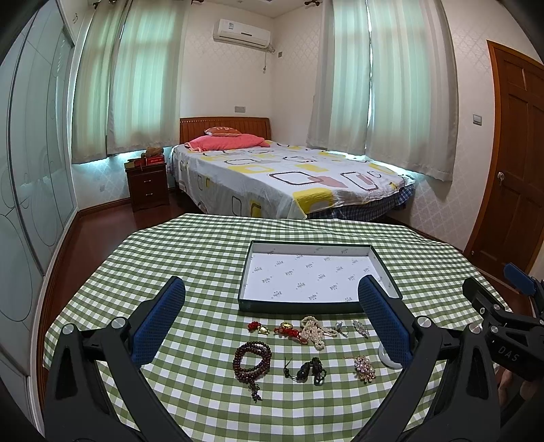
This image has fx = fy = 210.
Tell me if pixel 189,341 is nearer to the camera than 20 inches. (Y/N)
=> Y
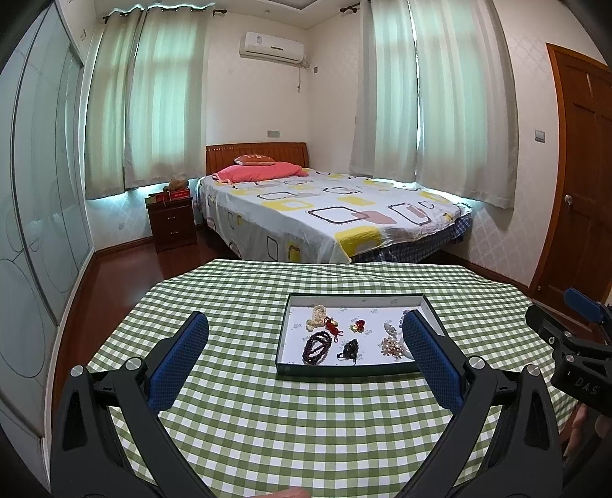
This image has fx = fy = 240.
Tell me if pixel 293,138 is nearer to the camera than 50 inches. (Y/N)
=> N
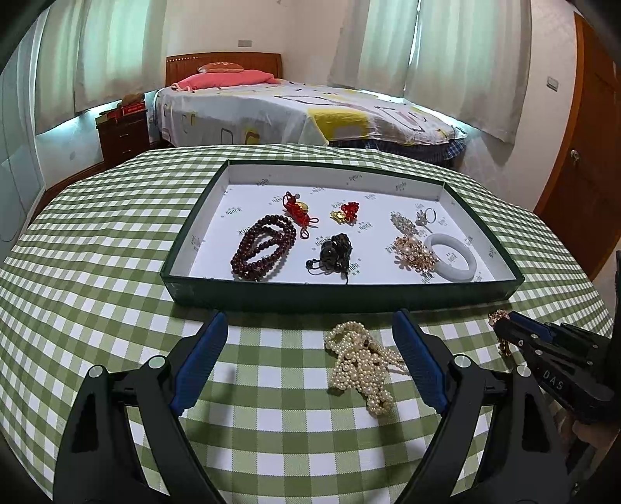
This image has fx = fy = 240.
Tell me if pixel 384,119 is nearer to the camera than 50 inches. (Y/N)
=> Y
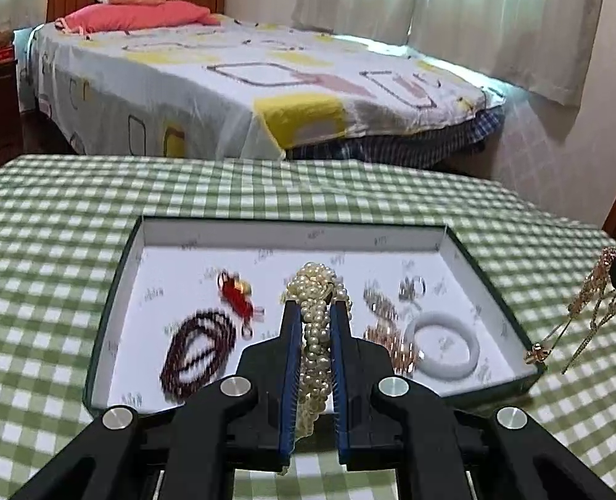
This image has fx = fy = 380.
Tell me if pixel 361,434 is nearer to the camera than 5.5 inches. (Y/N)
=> Y
